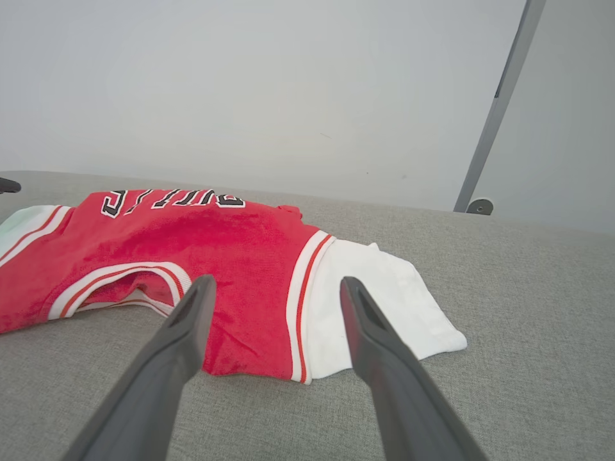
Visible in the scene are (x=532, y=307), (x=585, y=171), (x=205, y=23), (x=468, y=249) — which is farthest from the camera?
(x=585, y=171)

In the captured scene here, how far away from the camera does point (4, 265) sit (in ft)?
0.783

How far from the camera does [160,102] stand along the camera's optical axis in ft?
1.801

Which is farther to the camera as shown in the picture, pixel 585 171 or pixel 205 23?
pixel 585 171

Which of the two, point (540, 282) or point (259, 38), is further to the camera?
point (259, 38)

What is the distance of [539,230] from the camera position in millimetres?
389

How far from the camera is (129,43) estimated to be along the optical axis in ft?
1.633

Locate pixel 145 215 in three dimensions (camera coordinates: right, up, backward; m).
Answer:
(-0.133, 0.012, -0.248)

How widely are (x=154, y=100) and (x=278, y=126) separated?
234 mm

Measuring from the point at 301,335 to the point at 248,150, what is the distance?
444mm

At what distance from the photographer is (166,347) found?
0.239 feet

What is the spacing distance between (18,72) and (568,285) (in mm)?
903

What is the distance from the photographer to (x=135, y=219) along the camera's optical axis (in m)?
0.249

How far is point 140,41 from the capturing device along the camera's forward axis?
0.495 meters

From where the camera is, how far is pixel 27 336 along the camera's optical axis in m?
0.224

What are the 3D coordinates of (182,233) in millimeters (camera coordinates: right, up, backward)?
(-101, -3, -246)

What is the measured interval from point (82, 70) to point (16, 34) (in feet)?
0.442

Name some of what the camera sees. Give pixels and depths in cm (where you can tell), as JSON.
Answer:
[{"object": "hem", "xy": [302, 296]}, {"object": "dark slanted pole", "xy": [496, 103], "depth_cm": 52.2}]
